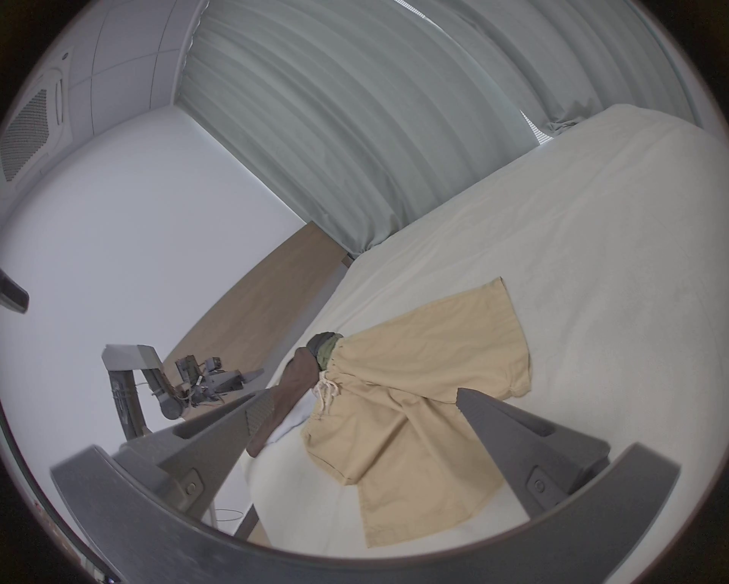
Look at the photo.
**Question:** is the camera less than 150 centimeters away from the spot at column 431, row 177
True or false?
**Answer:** true

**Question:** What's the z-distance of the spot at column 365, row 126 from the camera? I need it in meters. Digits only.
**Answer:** 0.878

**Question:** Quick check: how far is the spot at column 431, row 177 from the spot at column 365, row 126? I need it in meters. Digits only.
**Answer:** 0.466

